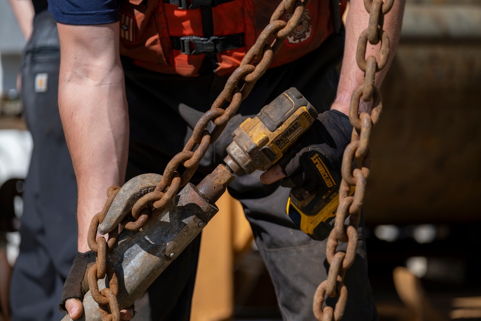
(1) What is the distance between the black plastic buckle located at 197,44 and the black work glove located at 318,154, measured point to point?
Solution: ~30 centimetres
(2) how wide the black plastic buckle located at 197,44 is?
Solution: ~3 centimetres
(3) Depth reading at the yellow dewalt impact wrench?
Solution: ~126 centimetres
